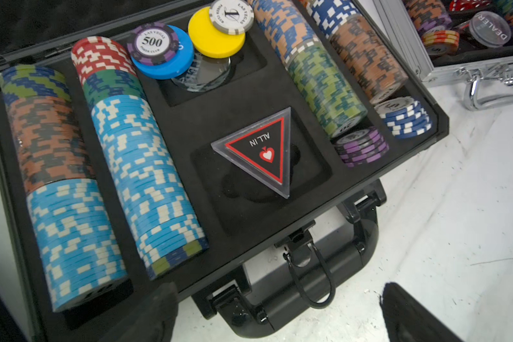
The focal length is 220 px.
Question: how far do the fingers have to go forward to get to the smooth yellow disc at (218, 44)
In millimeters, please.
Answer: About 148 mm along the axis.

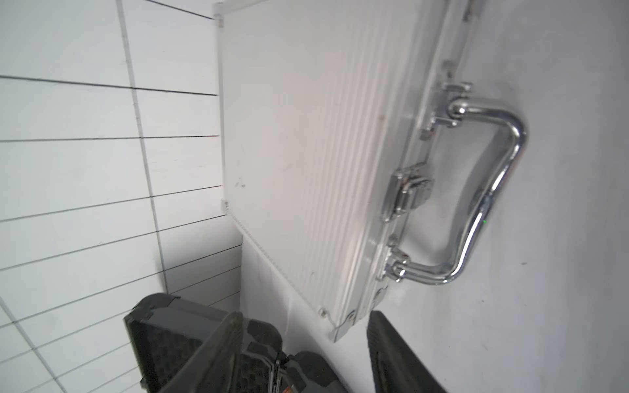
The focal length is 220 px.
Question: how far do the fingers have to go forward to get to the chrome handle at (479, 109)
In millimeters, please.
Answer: About 53 mm along the axis.

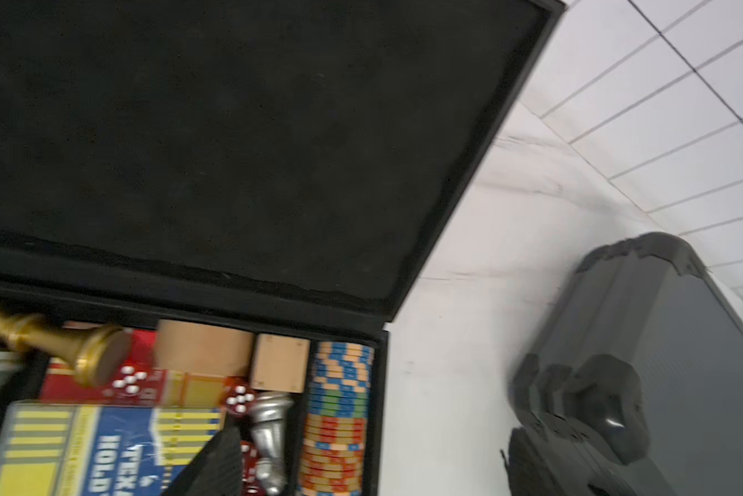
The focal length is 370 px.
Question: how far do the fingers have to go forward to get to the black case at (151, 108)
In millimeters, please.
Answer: About 129 mm along the axis.

